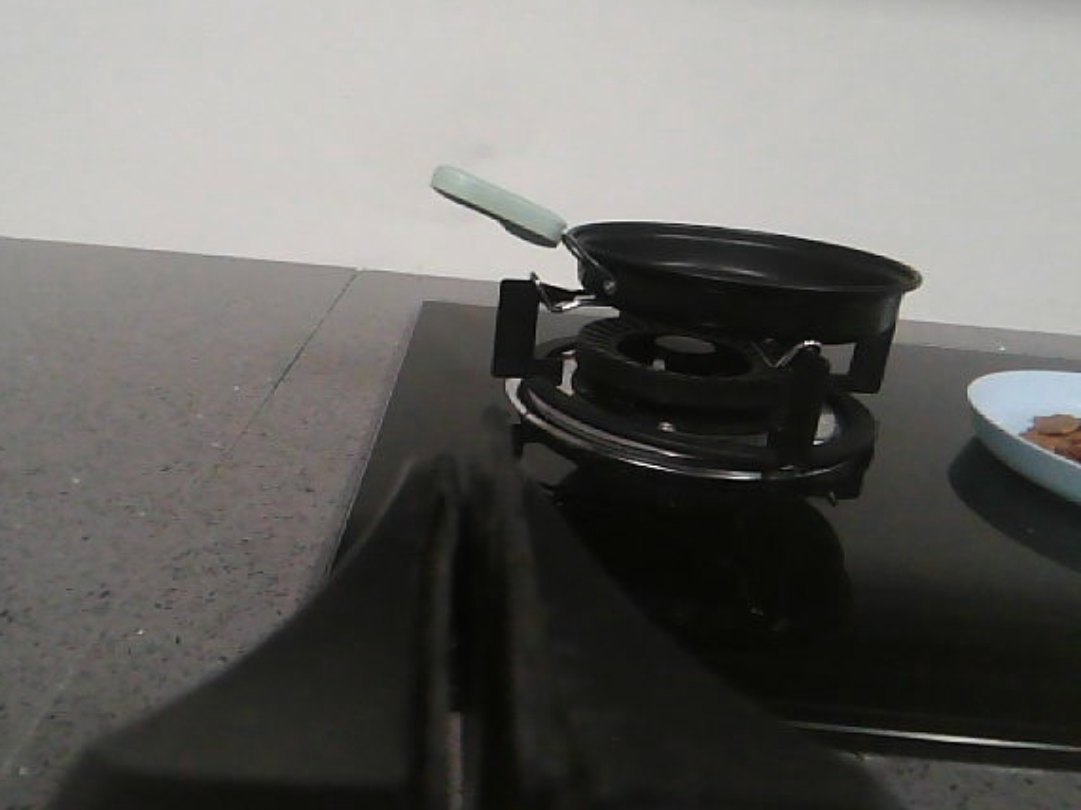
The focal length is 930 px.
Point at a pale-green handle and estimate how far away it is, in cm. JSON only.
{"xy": [496, 203], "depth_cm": 39.5}
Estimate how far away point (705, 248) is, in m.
0.539
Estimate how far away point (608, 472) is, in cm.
40.5
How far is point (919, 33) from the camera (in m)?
0.688
